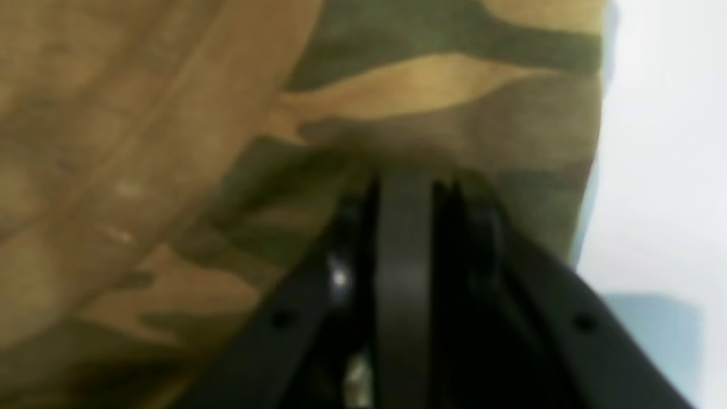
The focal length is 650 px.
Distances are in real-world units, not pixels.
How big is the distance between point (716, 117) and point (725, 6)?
0.067 feet

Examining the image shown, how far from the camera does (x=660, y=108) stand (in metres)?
0.13

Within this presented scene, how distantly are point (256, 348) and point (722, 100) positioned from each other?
10.1 centimetres

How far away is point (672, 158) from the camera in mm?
126

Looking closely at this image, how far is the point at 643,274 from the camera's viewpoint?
0.426 ft

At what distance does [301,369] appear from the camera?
7.6cm

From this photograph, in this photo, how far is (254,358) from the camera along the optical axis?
0.254ft

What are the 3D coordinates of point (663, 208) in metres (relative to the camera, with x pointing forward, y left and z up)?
(0.127, -0.061, -0.001)

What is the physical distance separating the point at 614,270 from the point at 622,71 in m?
0.04

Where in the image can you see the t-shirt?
(25, 203)

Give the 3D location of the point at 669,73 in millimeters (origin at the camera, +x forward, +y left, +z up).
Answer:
(125, -60, 26)

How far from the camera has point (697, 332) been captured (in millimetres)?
127

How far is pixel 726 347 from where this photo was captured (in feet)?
0.41

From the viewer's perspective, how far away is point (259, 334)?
82 mm
